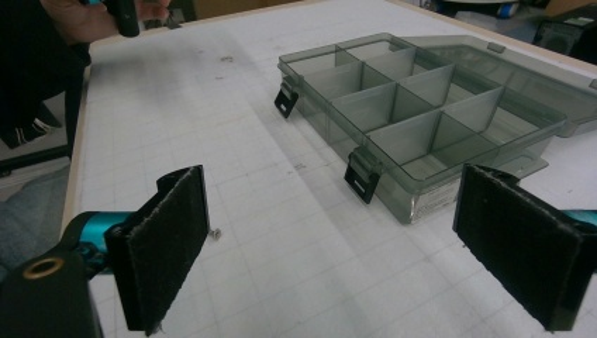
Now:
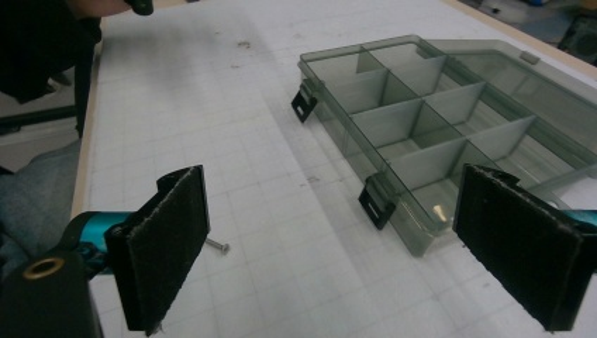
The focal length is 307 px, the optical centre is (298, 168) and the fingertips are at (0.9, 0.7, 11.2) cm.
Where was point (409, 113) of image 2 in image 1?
[386, 97]
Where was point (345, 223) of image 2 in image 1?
[333, 201]
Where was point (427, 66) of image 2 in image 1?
[400, 57]
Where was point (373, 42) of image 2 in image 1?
[348, 42]
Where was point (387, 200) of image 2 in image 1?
[371, 170]
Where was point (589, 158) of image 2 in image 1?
[555, 116]
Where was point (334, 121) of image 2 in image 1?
[317, 115]
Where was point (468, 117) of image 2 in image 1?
[443, 100]
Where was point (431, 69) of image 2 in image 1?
[404, 60]
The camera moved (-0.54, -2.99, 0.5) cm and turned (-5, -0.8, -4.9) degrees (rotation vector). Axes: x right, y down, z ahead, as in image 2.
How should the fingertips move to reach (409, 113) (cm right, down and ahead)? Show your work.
Same point in image 1: (386, 97)
Lens distortion: small
Corrected for the turn = (386, 97) rotated by (5, 0.8, 4.9) degrees = (400, 76)
Shift in y = 76 - 113 = -37 px
Pixels from centre = 76 - 168 = -92 px
Depth = (focal length × move down - pixels from centre × move ahead) / shift = (307 × (-2.99) - (-92) × 0.5) / (-37) = (-917.93 - (-46)) / (-37) = -871.93 / (-37) = 23.6 cm
Right of the camera = (x - centre x) × depth / focal length = (409 - 298) × 23.6 / 307 = 8.5 cm
Down from the camera = (y - centre y) × depth / focal length = (113 - 168) × 23.6 / 307 = -4.2 cm
From the fingertips = (right, down, depth) - fingertips = (8.5, -4.2, 23.6) - (0.9, 0.7, 11.2) = (7.6, -4.9, 12.4) cm
Between the fingers? no
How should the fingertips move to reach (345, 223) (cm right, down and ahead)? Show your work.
Same point in image 1: (333, 201)
Lens distortion: small
Corrected for the turn = (333, 201) rotated by (5, 0.8, 4.9) degrees = (335, 177)
Shift in y = 177 - 223 = -46 px
Pixels from centre = 177 - 168 = 9 px
Depth = (focal length × move down - pixels from centre × move ahead) / shift = (307 × (-2.99) - 9 × 0.5) / (-46) = (-917.93 - 4.5) / (-46) = -922.43 / (-46) = 20.1 cm
Right of the camera = (x - centre x) × depth / focal length = (345 - 298) × 20.1 / 307 = 3.1 cm
Down from the camera = (y - centre y) × depth / focal length = (223 - 168) × 20.1 / 307 = 3.6 cm
From the fingertips = (right, down, depth) - fingertips = (3.1, 3.6, 20.1) - (0.9, 0.7, 11.2) = (2.2, 2.9, 8.9) cm
Between the fingers? no
